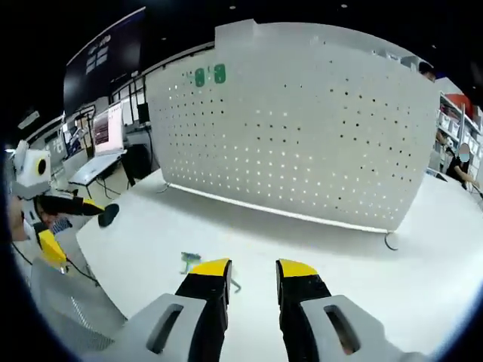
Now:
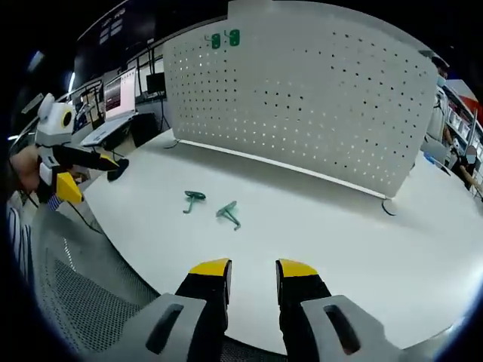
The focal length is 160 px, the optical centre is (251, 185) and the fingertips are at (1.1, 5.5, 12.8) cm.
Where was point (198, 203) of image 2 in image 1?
[194, 262]
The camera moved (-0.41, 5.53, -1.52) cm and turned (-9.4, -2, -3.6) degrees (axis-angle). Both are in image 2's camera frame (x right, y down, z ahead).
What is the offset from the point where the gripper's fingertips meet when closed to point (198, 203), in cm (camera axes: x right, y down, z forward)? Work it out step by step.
Same point in image 1: (194, 262)
Lens distortion: too large to triangulate
Depth ≈ 29.9 cm
Right of the camera ≈ -10.2 cm
Down from the camera ≈ 3.6 cm
From the fingertips = (right, down, depth) - fingertips = (-10.2, 3.6, 29.9) - (1.1, 5.5, 12.8) = (-11.3, -1.9, 17.1) cm
Between the fingers? no
